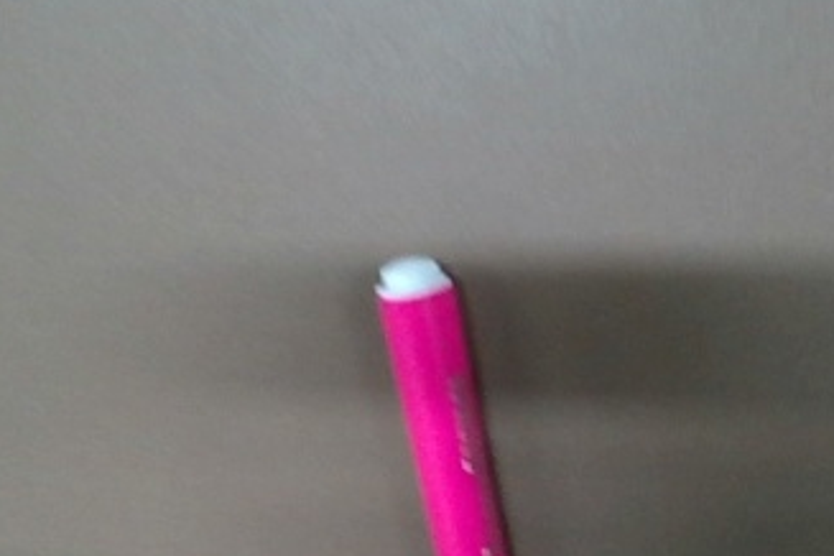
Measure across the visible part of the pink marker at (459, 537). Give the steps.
Actual size ≈ 1.5 cm
Edges: (434, 543), (501, 528)
Size in pixels = √((501 - 434)² + (543 - 528)²) = 69 px
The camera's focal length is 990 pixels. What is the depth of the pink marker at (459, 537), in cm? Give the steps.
Depth = focal length × actual size / size in pixels = 990 × 1.5 / 69 = 21.5 cm
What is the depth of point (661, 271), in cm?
20.8
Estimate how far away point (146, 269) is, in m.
0.222
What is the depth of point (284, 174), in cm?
21.2
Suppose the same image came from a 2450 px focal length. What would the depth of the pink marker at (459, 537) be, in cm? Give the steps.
Depth = focal length × actual size / size in pixels = 2450 × 1.5 / 69 = 53.3 cm
